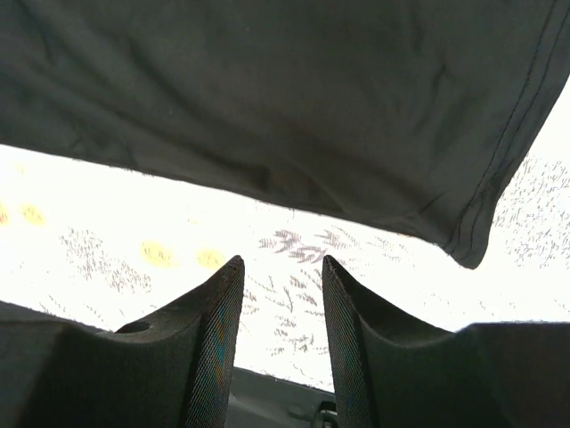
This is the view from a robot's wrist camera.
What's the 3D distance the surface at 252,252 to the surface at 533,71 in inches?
7.3 inches.
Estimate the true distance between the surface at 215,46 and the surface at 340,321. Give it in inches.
6.0 inches.
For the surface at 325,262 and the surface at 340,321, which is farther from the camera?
The surface at 325,262.
